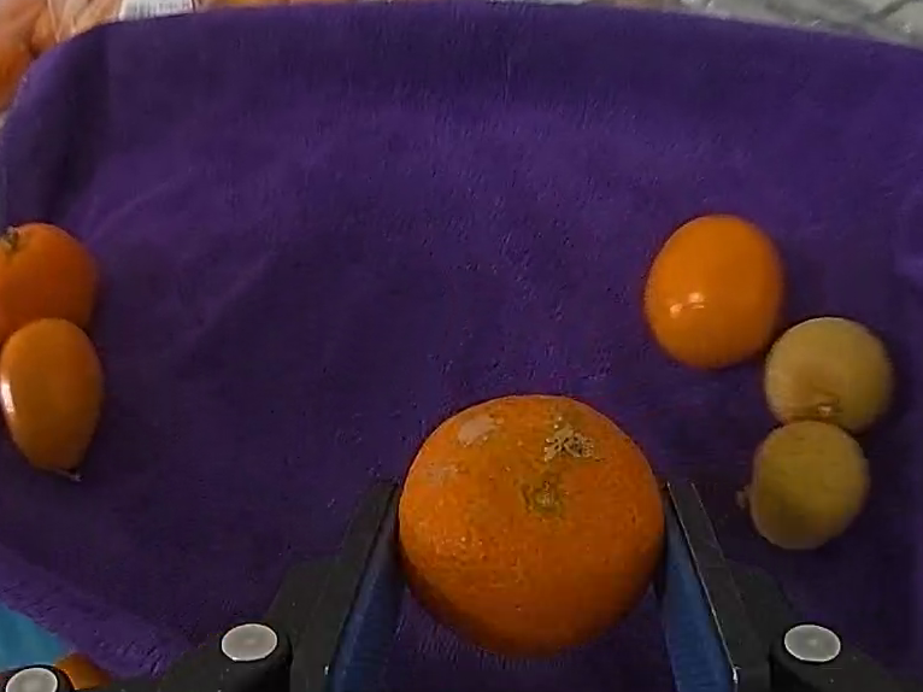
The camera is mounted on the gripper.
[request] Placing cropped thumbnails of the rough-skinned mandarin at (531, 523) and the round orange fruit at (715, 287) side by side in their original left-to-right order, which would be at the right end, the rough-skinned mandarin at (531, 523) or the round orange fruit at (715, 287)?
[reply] the round orange fruit
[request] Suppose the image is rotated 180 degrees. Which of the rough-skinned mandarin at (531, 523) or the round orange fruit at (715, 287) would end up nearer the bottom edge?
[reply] the round orange fruit
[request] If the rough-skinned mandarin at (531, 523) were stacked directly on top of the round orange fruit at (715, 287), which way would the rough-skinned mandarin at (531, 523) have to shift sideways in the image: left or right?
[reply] right
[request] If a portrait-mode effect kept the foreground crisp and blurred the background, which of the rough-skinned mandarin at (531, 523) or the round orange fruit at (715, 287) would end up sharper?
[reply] the rough-skinned mandarin
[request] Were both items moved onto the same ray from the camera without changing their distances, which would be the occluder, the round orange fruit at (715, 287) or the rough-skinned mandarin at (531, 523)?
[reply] the rough-skinned mandarin
